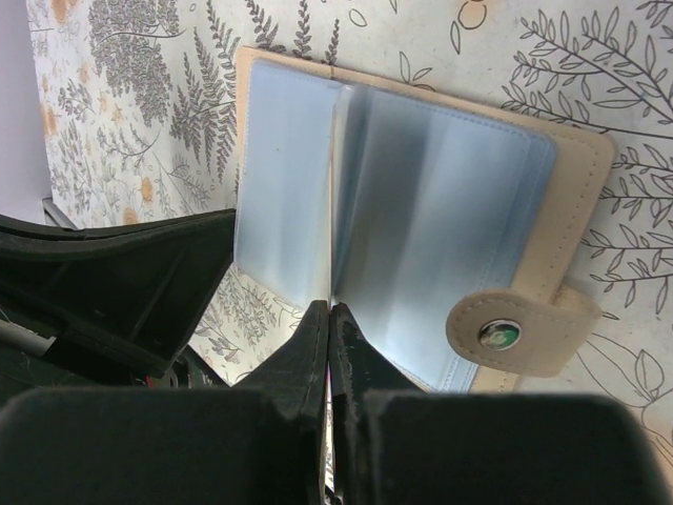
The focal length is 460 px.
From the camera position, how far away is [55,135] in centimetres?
49.2

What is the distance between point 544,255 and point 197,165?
0.208m

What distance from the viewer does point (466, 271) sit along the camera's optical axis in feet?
0.473

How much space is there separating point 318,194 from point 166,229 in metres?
0.077

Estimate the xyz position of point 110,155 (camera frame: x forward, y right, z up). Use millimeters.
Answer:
(373, -187, 80)

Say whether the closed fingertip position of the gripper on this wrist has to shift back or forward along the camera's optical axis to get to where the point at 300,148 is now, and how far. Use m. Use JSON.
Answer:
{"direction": "forward", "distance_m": 0.030}

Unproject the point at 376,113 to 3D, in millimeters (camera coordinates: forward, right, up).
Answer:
(157, 14, 48)

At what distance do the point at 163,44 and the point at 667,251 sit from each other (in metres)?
0.275

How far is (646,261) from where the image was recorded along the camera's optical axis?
0.372ft

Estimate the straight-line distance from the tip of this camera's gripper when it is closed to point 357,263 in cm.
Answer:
3.2

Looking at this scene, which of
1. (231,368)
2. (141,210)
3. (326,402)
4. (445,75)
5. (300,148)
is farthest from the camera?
(141,210)

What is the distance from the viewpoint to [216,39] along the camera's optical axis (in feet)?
0.755

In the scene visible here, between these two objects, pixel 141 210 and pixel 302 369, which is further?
pixel 141 210

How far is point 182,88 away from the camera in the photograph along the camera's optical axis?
0.265 metres

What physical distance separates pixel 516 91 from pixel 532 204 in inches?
1.28

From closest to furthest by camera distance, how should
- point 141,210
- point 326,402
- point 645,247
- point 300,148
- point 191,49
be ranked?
point 326,402, point 645,247, point 300,148, point 191,49, point 141,210

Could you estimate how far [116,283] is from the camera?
0.197m

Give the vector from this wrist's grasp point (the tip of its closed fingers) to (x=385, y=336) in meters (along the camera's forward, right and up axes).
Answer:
(0.026, 0.021, -0.012)

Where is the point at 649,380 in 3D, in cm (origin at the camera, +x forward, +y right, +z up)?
(11.8, 8.2, -3.3)

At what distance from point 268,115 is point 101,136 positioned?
0.262m

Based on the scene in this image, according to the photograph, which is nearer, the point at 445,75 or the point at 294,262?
the point at 445,75

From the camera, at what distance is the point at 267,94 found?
185 millimetres

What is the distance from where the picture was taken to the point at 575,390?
0.136 m

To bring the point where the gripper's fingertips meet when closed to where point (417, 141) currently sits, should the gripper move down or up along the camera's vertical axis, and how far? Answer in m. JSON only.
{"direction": "up", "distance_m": 0.056}

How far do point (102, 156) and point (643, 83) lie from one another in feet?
1.307

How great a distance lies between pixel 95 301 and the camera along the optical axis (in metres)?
0.194

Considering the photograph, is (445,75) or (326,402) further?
(445,75)
